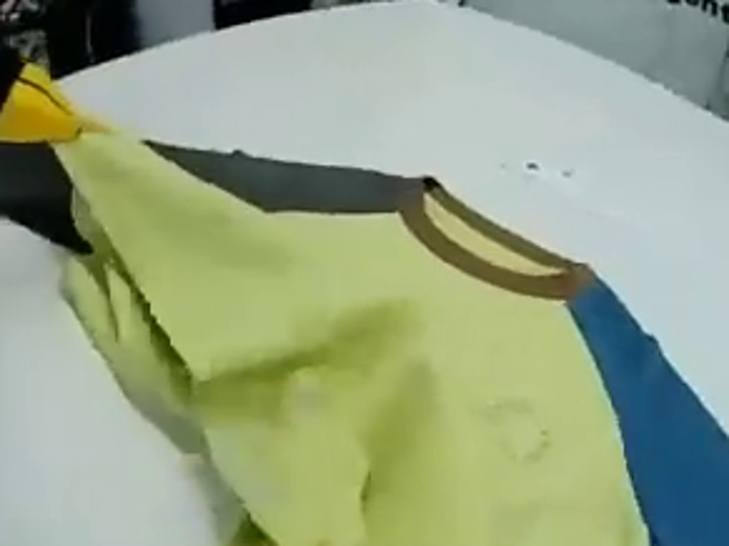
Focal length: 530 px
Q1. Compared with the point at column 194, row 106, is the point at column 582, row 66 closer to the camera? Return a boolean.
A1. false

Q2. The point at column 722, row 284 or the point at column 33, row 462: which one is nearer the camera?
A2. the point at column 33, row 462

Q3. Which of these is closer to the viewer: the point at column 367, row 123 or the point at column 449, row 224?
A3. the point at column 449, row 224

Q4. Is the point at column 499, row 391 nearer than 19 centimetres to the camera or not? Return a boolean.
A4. false

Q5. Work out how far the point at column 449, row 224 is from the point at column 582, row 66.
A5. roughly 61.0 centimetres

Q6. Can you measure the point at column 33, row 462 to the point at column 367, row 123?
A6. roughly 37.2 centimetres

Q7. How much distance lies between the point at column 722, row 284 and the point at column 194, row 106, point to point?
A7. roughly 48.0 centimetres

